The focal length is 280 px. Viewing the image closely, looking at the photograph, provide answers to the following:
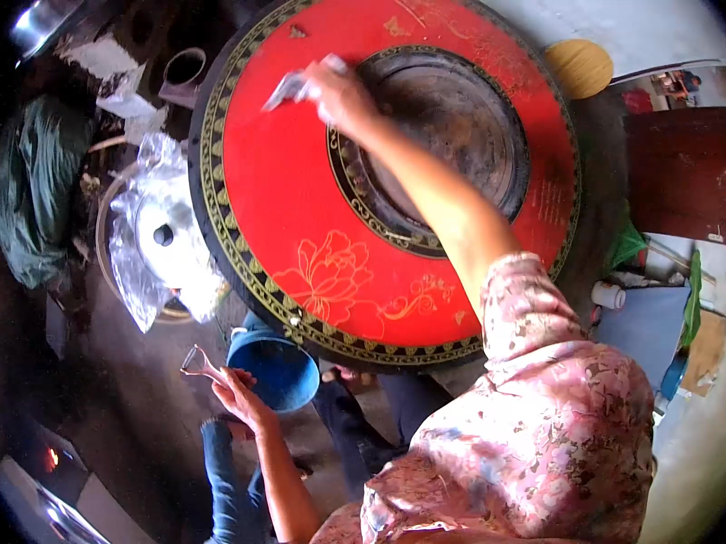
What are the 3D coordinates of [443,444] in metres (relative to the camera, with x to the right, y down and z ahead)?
(0.082, 0.179, 0.241)

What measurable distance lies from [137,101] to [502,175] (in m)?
1.053

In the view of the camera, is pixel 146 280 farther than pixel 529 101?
Yes

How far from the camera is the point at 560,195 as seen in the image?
22.88 inches

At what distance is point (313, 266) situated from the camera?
19.17 inches

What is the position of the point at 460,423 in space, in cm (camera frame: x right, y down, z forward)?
(9.6, 15.0, 23.5)

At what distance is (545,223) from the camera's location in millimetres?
584

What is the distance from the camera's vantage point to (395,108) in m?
0.452

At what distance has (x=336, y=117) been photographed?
1.285 ft

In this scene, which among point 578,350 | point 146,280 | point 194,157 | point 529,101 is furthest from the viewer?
point 146,280

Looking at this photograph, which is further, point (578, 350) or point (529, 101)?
point (529, 101)

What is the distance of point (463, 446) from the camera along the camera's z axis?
0.700ft

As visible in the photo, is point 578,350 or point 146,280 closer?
point 578,350

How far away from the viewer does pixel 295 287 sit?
487 millimetres

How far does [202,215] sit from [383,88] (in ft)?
1.318

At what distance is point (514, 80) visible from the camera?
48.6cm

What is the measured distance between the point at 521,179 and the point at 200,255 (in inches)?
30.18

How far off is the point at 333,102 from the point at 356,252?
261mm

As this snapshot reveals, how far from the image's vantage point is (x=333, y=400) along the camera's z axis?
1.213 meters

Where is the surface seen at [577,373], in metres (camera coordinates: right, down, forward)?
(0.127, 0.061, 0.121)

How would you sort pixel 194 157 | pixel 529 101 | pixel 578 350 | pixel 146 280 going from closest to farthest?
pixel 578 350 < pixel 194 157 < pixel 529 101 < pixel 146 280

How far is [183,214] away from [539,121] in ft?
2.967

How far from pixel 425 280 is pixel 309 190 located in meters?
0.274
